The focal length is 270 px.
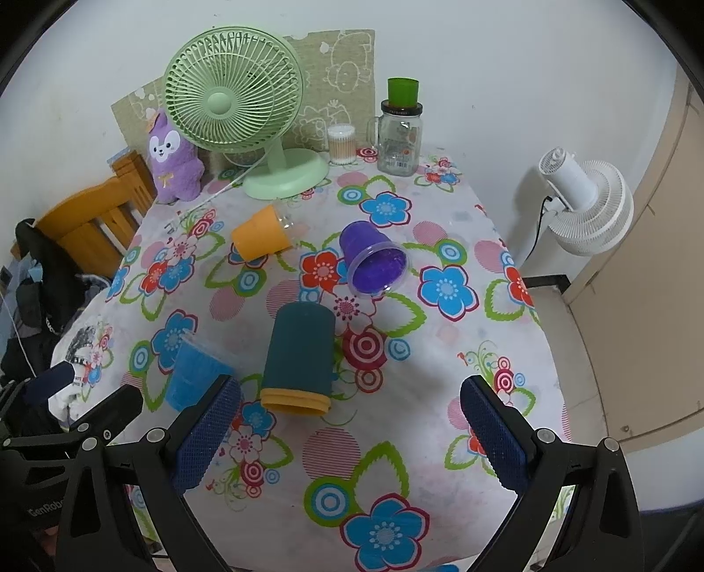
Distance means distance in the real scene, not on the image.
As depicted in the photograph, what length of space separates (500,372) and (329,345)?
0.648 feet

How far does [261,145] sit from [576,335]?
1524mm

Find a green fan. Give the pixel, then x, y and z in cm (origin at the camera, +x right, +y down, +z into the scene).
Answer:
[238, 110], at (-14.9, -25.4, 27.4)

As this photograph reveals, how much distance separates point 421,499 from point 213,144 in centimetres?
53.8

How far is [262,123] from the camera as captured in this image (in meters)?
0.305

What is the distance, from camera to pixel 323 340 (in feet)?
0.848

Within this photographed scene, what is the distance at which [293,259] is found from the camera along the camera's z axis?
1.228ft

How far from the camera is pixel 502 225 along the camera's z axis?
0.780 metres

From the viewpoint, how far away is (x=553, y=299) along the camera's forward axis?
1.138 metres

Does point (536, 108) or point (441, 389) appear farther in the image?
point (536, 108)

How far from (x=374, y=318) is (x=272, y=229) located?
17.3 centimetres

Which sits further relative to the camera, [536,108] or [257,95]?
[536,108]

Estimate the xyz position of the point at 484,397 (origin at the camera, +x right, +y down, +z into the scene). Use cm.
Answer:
(5.2, 3.7, 9.1)

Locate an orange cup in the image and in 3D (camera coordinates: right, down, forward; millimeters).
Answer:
[262,233], at (-115, -89, 337)

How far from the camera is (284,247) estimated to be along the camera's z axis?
0.363 m

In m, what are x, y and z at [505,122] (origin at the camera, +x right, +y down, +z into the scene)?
(0.386, -0.441, 0.481)

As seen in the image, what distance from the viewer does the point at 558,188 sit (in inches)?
18.35

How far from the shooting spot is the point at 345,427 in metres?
0.254

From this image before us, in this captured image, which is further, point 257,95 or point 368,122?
point 368,122

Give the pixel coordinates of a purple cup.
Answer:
(374, 260)

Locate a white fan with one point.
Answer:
(585, 207)
